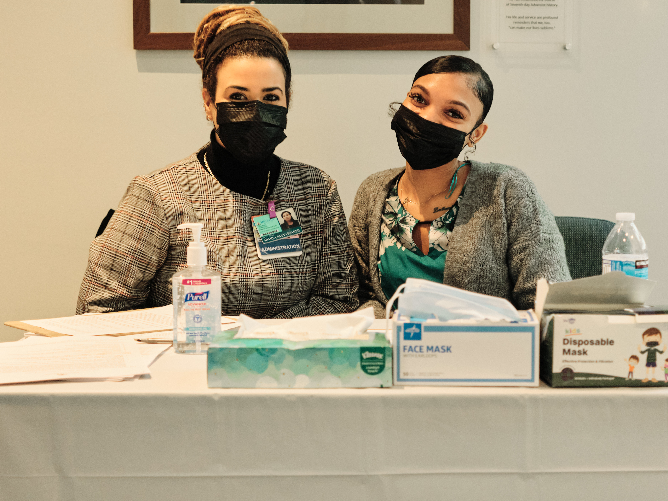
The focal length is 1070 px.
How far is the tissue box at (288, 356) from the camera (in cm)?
141.4
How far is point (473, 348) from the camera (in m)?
1.379
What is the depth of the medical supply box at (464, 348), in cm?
142.0
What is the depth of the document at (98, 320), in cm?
191.8
